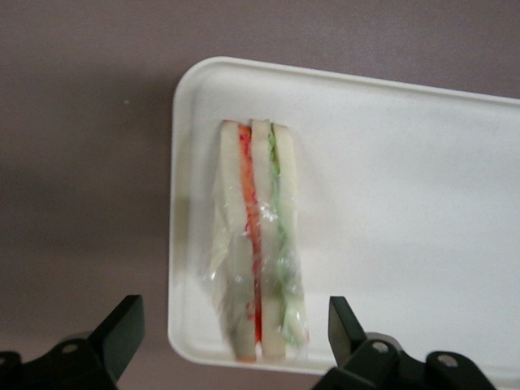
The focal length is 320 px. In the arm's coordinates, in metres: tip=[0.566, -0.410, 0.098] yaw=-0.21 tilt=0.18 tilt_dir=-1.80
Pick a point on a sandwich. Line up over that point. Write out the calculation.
Sandwich: pixel (260, 243)
Going straight down, the gripper lands at: (242, 265)
Gap right in the image ≈ 0.010 m
Gap up in the image ≈ 0.008 m
Image right, in the arm's axes = (cos(yaw), sin(yaw)) = (cos(-0.21), sin(-0.21)) = (0.978, -0.208)
Image up, in the arm's axes = (-sin(yaw), cos(yaw)) = (0.208, 0.978)
Move = gap right * image right + gap up * image up = 0.010 * (0.978, -0.208) + 0.008 * (0.208, 0.978) = (0.011, 0.006) m
New position = tip + move = (0.566, -0.410) + (0.011, 0.006) = (0.577, -0.404) m
Length of the move = sqrt(0.011^2 + 0.006^2) = 0.013 m
Already lined up (within 0.02 m)? 0.013 < 0.02, so yes
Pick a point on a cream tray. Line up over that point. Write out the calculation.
Cream tray: pixel (390, 203)
Going straight down, the gripper lands at: (242, 265)
Gap right in the image ≈ 0.114 m
Gap up in the image ≈ 0.016 m
Image right, in the arm's axes = (cos(yaw), sin(yaw)) = (cos(-0.21), sin(-0.21)) = (0.978, -0.208)
Image up, in the arm's axes = (-sin(yaw), cos(yaw)) = (0.208, 0.978)
Move = gap right * image right + gap up * image up = 0.114 * (0.978, -0.208) + 0.016 * (0.208, 0.978) = (0.115, -0.008) m
New position = tip + move = (0.566, -0.410) + (0.115, -0.008) = (0.681, -0.418) m
Length of the move = sqrt(0.115^2 + (-0.008)^2) = 0.115 m
Already lined up (within 0.02 m)? 0.115 >= 0.02, so no
